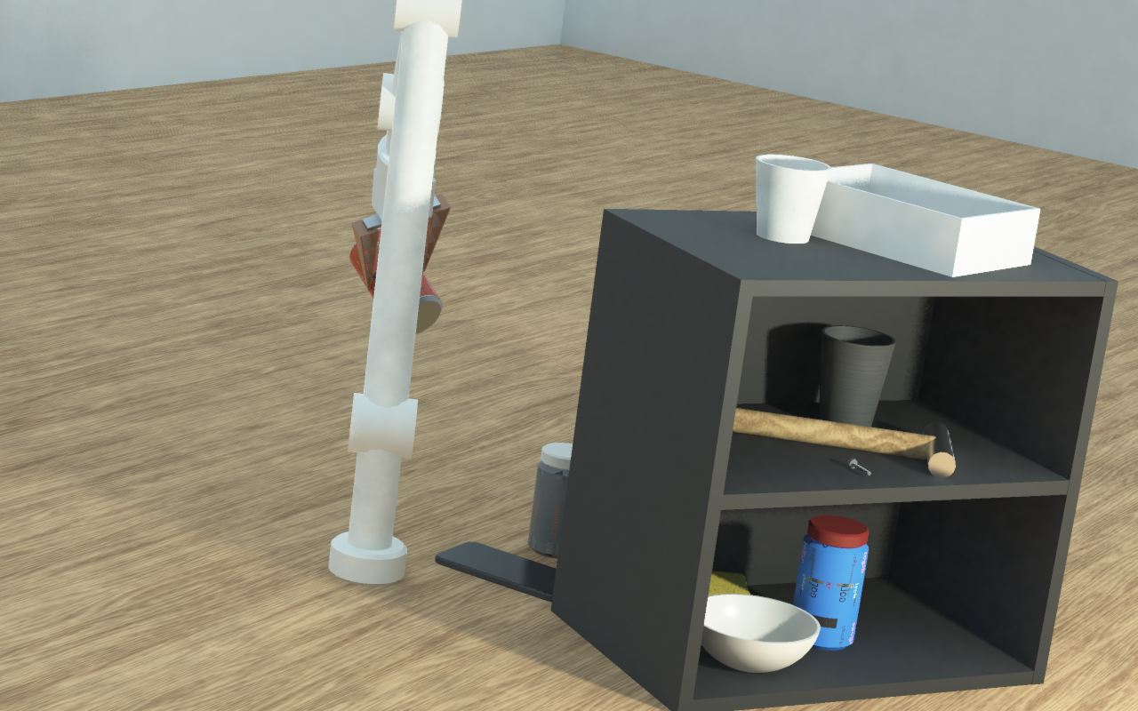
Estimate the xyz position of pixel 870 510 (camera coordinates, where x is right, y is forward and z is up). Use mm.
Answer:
(333, 2834, -171)

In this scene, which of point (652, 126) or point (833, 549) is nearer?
point (833, 549)

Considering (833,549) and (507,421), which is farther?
(507,421)

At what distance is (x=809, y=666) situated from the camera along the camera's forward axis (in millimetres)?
2578

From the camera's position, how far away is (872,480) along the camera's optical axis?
2506mm

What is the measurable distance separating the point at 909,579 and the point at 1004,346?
30.9 centimetres

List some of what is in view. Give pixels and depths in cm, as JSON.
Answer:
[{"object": "phone", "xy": [500, 568], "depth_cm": 276.1}, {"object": "bin", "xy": [921, 227], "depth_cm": 248.4}]

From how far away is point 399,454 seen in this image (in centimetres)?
266.3

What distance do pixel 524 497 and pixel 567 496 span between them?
1.282 feet

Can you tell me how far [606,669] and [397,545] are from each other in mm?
297

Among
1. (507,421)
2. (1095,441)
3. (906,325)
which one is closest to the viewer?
(906,325)

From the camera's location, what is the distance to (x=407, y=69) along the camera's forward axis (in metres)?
2.656

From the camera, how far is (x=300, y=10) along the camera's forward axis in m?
5.687

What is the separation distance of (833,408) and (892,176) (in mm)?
249

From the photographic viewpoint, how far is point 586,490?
8.555ft

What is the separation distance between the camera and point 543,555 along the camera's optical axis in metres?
2.839

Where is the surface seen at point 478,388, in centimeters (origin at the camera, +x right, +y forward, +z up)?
(-12.1, 345.1, -4.5)

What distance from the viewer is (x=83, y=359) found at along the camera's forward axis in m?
3.351
